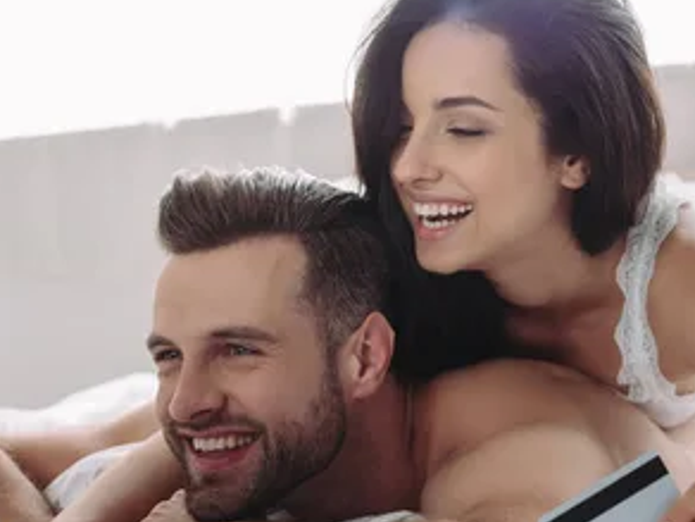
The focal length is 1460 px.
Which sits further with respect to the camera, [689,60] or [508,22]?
[689,60]

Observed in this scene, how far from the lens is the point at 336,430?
1.36 meters

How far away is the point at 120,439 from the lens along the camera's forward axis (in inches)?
71.9

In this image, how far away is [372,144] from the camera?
1.53 m

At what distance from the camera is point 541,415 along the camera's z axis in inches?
50.5

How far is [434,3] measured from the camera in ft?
4.93

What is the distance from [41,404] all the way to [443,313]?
1.78 m

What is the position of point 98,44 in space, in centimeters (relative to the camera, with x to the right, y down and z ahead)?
(-51, -44, 301)

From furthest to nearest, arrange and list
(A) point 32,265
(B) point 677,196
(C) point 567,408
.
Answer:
(A) point 32,265
(B) point 677,196
(C) point 567,408

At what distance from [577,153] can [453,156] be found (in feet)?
0.44

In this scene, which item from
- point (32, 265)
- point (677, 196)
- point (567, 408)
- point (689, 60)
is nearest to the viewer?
point (567, 408)

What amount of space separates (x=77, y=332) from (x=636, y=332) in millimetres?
1817

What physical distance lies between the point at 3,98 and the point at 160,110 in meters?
0.38

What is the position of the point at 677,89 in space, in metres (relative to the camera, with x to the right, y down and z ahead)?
(0.59, -0.31, 2.63)

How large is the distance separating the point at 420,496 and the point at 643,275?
1.03 feet

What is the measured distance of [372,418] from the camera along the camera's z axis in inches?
55.9

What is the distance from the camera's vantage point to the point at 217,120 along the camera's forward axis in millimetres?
2935

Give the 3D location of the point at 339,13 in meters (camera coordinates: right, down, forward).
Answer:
(-0.02, -0.48, 2.84)

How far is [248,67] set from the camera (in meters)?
2.90

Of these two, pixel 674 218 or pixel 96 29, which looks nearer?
pixel 674 218

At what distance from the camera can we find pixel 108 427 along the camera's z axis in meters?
1.83

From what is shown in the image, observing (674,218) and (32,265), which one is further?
(32,265)

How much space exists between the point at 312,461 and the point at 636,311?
1.19 ft
